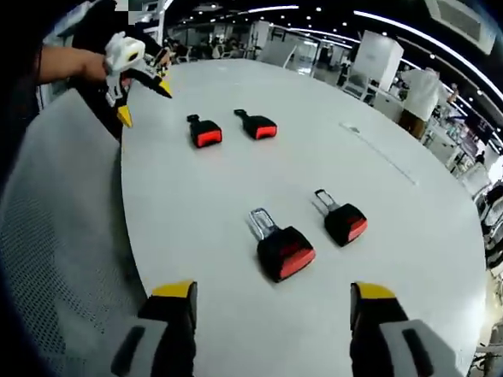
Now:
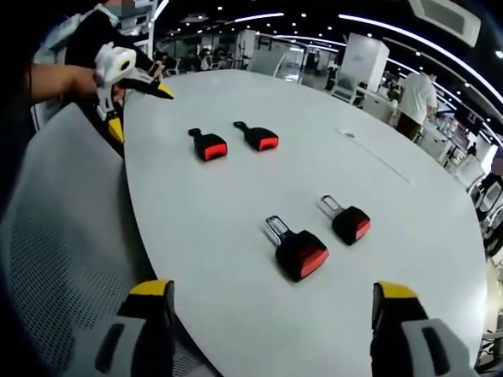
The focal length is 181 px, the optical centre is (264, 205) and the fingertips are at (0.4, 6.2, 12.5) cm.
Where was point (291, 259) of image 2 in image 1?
[270, 257]
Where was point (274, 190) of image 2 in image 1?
[265, 181]
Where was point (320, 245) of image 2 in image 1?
[306, 244]
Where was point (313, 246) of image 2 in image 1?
[298, 245]
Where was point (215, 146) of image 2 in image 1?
[209, 132]
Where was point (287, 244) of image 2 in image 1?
[270, 239]
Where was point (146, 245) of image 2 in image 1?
[131, 234]
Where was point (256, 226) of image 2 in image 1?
[241, 219]
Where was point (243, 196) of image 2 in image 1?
[232, 186]
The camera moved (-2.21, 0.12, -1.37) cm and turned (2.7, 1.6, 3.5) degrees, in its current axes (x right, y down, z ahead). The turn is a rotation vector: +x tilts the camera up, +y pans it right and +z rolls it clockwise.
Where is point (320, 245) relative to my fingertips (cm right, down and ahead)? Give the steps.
Same point in image 1: (306, 244)
Lens distortion: too large to triangulate
Depth ≈ 19.3 cm
Right of the camera ≈ 6.3 cm
Down from the camera ≈ 4.6 cm
From the fingertips = (right, down, depth) − fingertips = (6.3, 4.6, 19.3) − (0.4, 6.2, 12.5) = (5.9, -1.6, 6.8) cm
Between the fingers? no
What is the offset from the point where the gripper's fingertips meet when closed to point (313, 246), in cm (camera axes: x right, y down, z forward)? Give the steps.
Same point in image 1: (298, 245)
Lens distortion: too large to triangulate
Depth ≈ 19.1 cm
Right of the camera ≈ 5.4 cm
Down from the camera ≈ 4.6 cm
From the fingertips = (right, down, depth) − fingertips = (5.4, 4.6, 19.1) − (0.4, 6.2, 12.5) = (5.0, -1.6, 6.6) cm
Between the fingers? no
